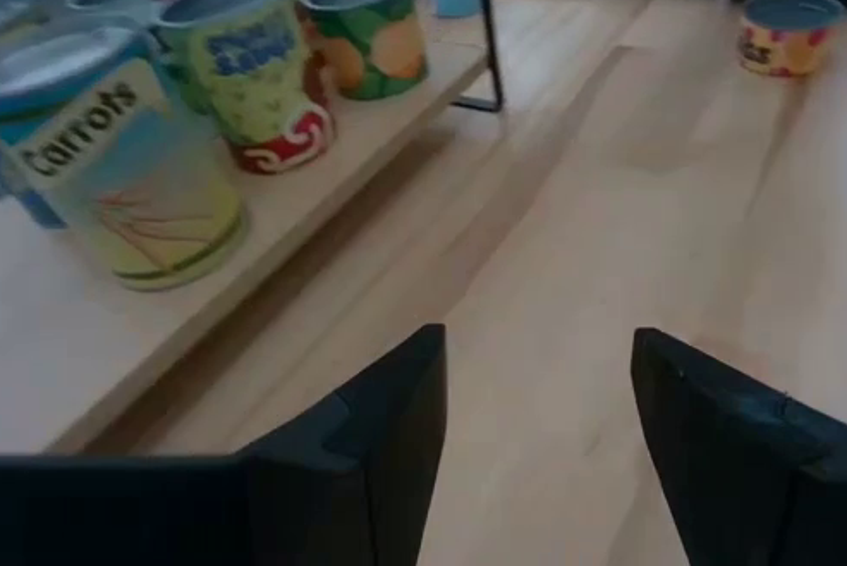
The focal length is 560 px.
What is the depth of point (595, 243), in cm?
29.8
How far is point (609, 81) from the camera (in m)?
0.41
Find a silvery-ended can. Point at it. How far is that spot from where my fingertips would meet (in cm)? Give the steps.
Where the fingertips would meet: at (552, 360), depth ≈ 11.0 cm
Silvery-ended can: at (71, 93), depth ≈ 19.1 cm
Forward = object depth - fingertip depth = 19.1 - 11.0 = 8.1 cm
Right of the fingertips ≈ -15.9 cm
Down from the fingertips ≈ -7.8 cm
Straight-line distance = √(forward² + right² + down²) = √(8.1² + (-15.9)² + (-7.8)²) = 19.5 cm
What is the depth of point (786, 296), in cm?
25.7
